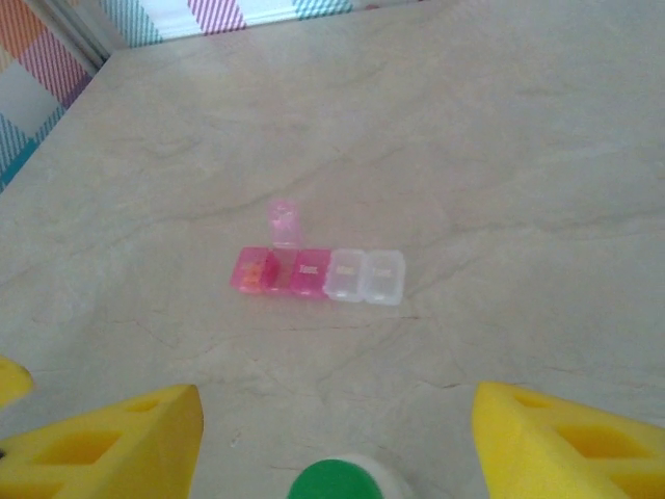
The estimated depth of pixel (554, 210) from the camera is 312 millimetres.
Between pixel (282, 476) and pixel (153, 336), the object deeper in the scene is pixel (153, 336).
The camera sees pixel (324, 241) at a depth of 364 millimetres.
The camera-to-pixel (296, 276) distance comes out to 326 millimetres.
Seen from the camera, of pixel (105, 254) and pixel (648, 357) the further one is pixel (105, 254).
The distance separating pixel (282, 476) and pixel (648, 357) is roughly 242 millimetres.
